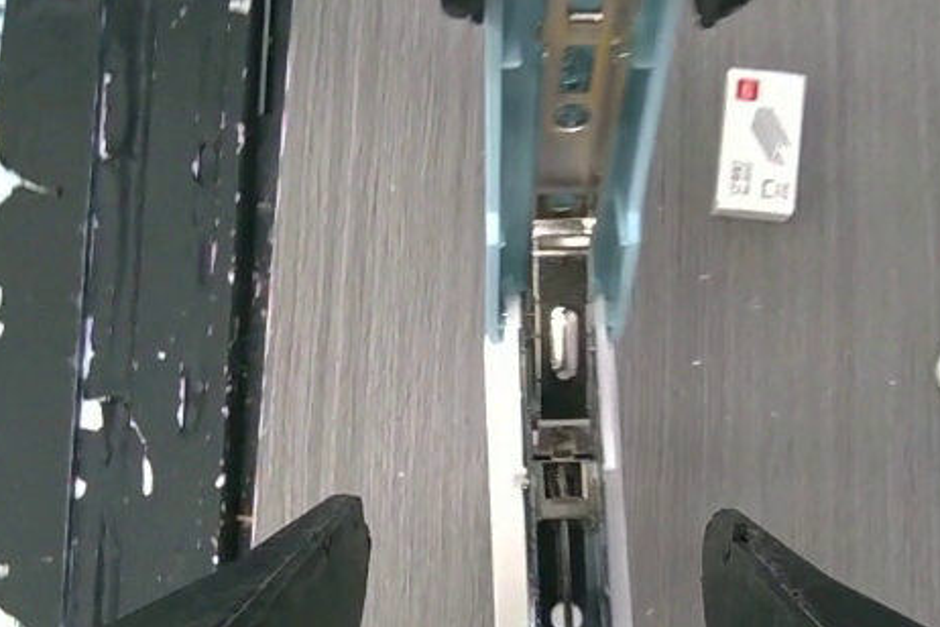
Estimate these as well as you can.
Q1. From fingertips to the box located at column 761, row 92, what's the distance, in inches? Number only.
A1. 10.1

